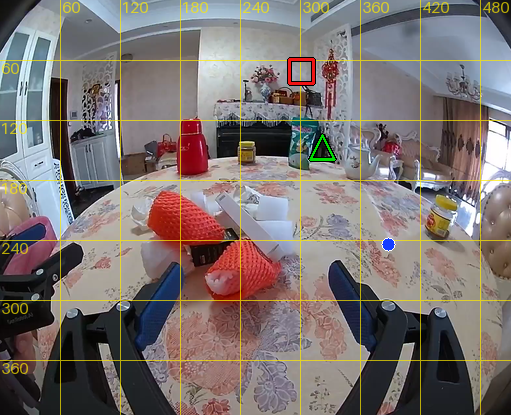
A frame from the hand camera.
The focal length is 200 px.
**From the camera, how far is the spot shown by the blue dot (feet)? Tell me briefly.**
Maybe 1.2 feet.

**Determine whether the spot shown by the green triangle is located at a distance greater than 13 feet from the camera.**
No.

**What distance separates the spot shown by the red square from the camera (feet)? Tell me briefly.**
I'd estimate 8.5 feet.

